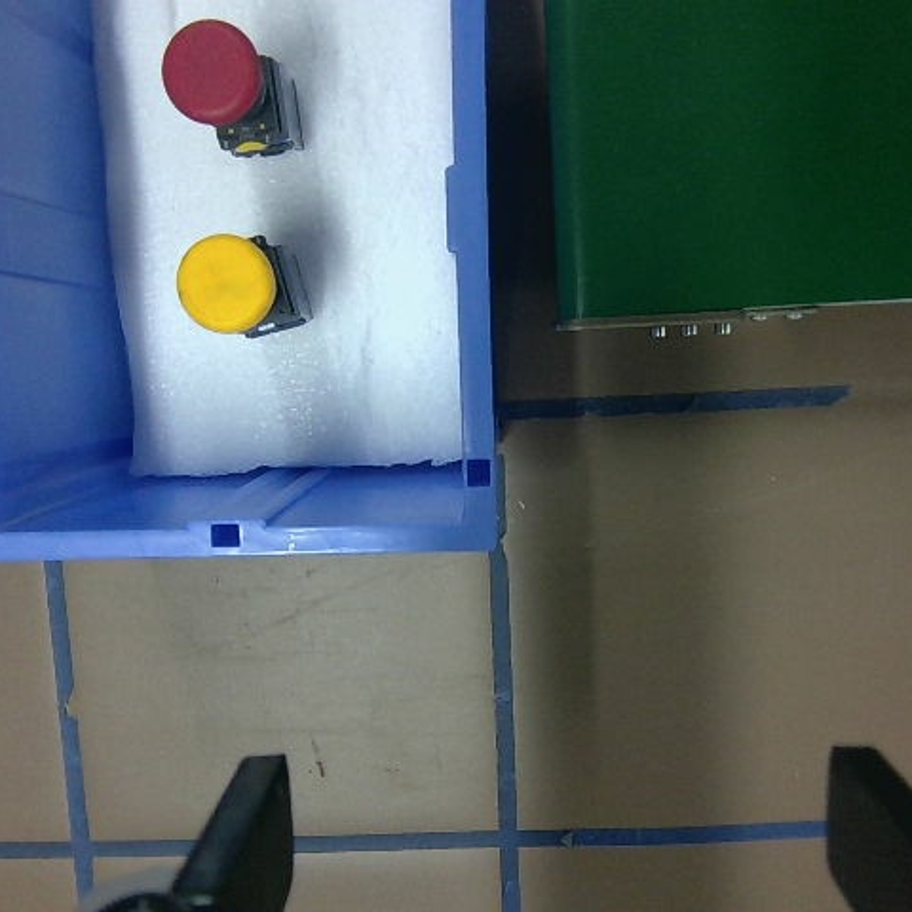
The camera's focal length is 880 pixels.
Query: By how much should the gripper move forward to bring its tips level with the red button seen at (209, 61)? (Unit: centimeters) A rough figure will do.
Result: 20cm
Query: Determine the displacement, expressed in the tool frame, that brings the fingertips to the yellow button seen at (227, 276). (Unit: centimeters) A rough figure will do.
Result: 11cm to the left, then 11cm up, then 20cm forward
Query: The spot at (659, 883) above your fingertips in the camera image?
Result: no
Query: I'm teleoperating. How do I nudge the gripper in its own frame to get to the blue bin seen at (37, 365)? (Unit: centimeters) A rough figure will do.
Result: 20cm to the left, then 7cm up, then 21cm forward
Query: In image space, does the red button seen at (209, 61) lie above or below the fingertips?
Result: above
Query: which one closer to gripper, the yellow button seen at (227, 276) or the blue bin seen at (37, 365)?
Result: the yellow button
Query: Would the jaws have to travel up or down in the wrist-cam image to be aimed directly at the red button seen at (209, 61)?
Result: up
